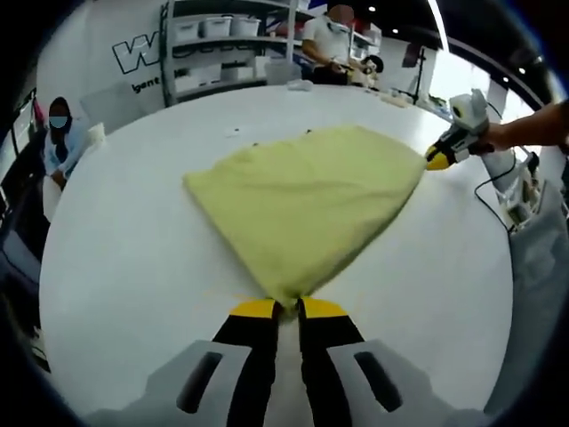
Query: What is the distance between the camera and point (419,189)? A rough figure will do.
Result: 0.24 meters
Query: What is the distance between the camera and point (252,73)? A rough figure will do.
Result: 1.82 meters
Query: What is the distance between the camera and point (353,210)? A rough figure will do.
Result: 0.18 meters
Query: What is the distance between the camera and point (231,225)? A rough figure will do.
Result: 0.16 meters
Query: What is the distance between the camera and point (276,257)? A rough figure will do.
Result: 0.14 meters
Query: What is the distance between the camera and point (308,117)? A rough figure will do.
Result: 0.44 meters
